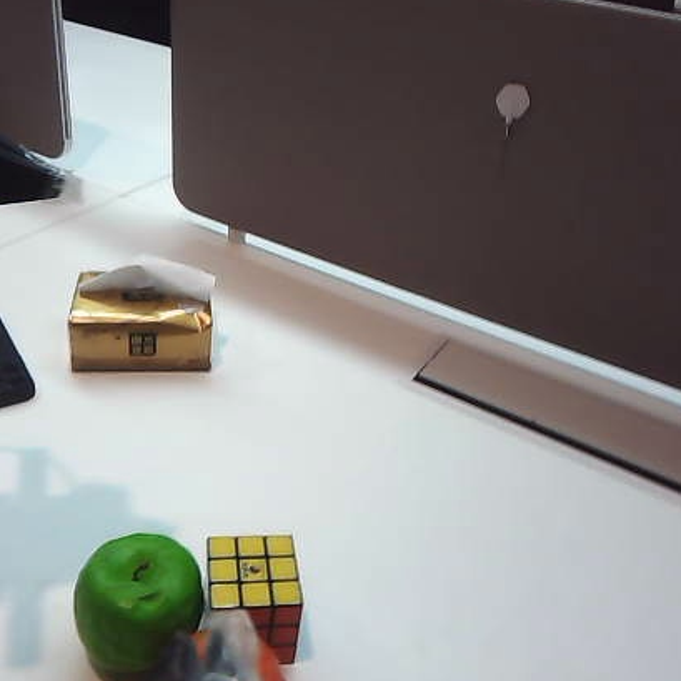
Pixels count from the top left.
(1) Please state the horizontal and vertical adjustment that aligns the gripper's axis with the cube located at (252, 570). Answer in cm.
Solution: To center the cube located at (252, 570) on the tool axis, the gripper moves 1.1 cm left and 28.6 cm down.
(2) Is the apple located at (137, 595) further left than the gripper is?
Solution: Yes
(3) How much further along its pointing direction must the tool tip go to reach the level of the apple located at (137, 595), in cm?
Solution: 23.9 cm.
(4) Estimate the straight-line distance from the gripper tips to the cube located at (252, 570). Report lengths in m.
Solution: 0.395 m in a straight line.
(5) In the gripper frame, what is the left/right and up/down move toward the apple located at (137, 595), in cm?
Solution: Move the gripper 7.6 cm left and 27.1 cm down.
